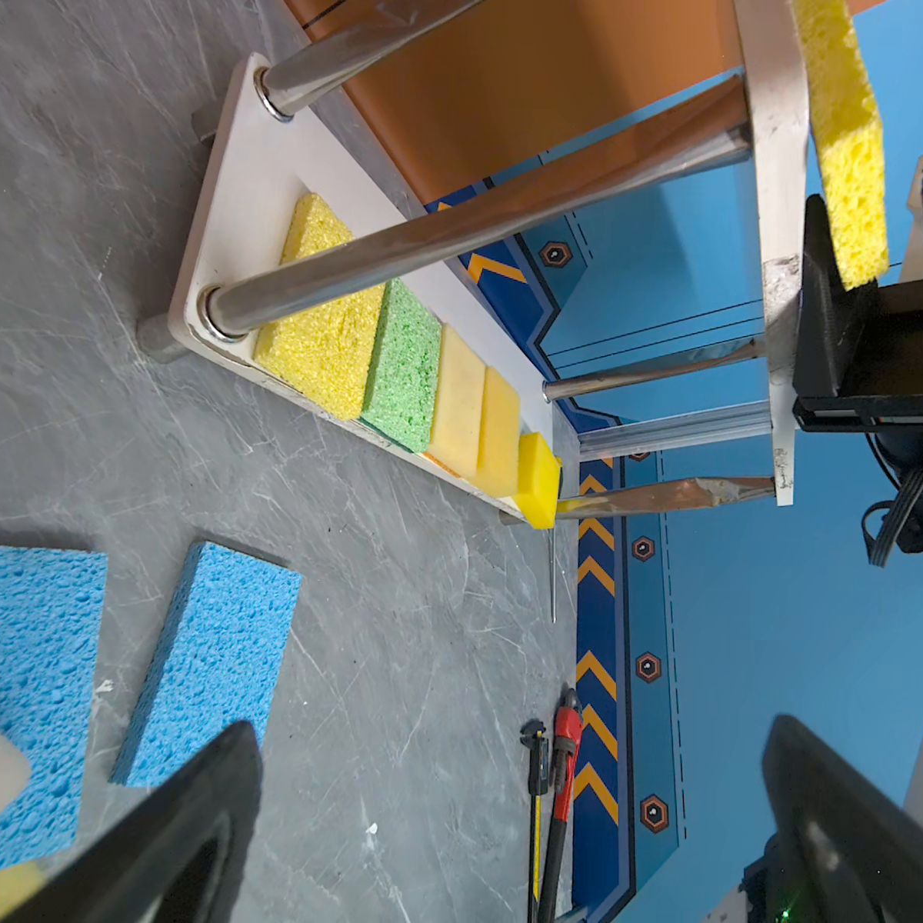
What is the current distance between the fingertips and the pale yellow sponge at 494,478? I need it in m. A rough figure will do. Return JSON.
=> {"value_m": 0.41}
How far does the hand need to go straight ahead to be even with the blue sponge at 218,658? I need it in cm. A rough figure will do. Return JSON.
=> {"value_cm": 17}
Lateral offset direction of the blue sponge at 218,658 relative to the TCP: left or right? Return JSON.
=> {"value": "left"}
